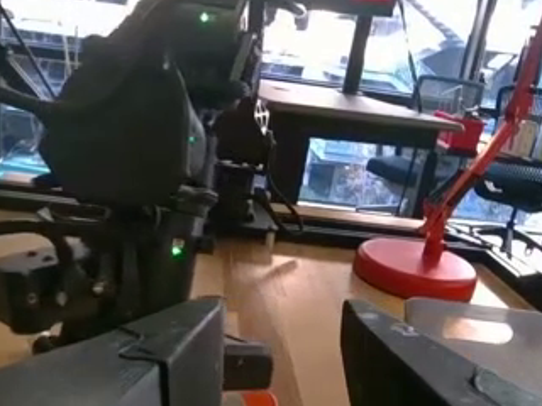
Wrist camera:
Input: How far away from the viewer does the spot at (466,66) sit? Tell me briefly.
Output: Roughly 372 cm.
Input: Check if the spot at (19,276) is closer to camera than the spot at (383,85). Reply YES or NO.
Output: YES
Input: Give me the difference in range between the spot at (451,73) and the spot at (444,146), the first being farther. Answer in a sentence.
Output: It's 126 cm farther away.
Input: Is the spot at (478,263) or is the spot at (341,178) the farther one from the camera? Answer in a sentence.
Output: That would be the spot at (341,178).
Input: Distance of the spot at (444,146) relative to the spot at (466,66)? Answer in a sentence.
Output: It comes to 149 cm.
